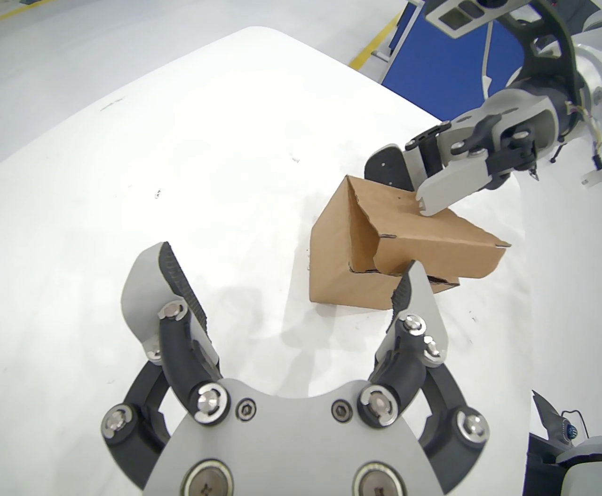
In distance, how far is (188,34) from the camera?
1.525 metres

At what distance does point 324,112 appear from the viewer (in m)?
0.337

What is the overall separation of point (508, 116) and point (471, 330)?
207 millimetres

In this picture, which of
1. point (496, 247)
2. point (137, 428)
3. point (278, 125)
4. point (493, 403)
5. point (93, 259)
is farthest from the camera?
point (278, 125)

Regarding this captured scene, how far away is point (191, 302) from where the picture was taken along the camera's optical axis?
90mm

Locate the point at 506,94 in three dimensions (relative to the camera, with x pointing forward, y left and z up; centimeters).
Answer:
(15.4, -16.1, 12.1)

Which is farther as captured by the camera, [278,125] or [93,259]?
[278,125]

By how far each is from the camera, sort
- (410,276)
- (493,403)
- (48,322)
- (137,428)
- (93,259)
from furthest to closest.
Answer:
1. (493,403)
2. (93,259)
3. (48,322)
4. (410,276)
5. (137,428)

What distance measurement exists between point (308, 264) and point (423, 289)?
13.0 centimetres

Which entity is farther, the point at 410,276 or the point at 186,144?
the point at 186,144

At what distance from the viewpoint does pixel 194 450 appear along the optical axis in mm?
50

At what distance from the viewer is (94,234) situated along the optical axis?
0.182 meters

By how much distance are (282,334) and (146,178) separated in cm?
19.8

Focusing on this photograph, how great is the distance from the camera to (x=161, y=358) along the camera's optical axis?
0.064 m

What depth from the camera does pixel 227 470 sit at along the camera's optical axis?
0.048 meters

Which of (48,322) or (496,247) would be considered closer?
(496,247)

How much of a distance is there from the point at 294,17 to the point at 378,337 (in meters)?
3.120

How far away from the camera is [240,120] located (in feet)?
0.937

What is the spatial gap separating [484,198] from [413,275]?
0.364m

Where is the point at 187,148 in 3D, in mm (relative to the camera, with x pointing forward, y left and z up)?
(245, 117, 117)

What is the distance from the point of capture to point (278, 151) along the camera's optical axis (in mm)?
277

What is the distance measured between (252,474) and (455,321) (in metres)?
0.263

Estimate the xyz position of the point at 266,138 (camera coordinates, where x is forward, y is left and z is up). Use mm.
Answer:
(282, 34, 147)
